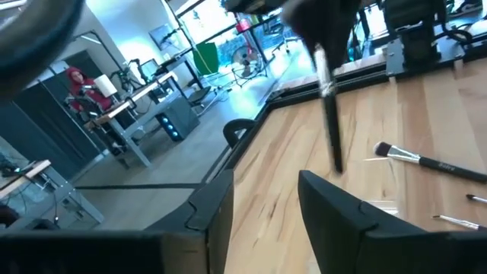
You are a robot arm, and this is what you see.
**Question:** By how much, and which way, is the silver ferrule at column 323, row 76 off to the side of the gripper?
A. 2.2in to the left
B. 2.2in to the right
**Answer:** B

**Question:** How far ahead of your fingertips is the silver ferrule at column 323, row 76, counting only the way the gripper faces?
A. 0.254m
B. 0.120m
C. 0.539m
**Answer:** B

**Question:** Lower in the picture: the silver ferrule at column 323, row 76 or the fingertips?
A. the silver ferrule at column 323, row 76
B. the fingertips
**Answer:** B

